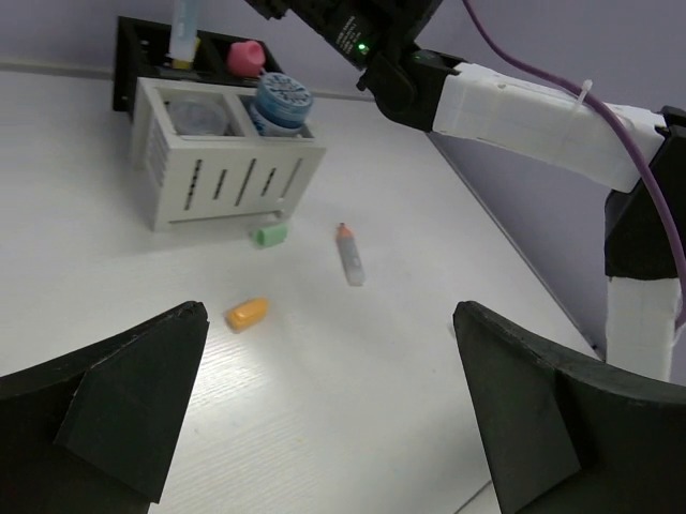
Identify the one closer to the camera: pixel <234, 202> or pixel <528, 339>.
Pixel <528, 339>, I think.
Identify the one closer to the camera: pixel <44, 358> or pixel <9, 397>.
Pixel <9, 397>, I think.
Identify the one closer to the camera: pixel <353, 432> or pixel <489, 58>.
Pixel <353, 432>, I think.
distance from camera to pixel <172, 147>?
It's roughly 39.3 centimetres from the lens.
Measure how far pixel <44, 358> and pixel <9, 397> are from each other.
Straight line: 36.5 centimetres.
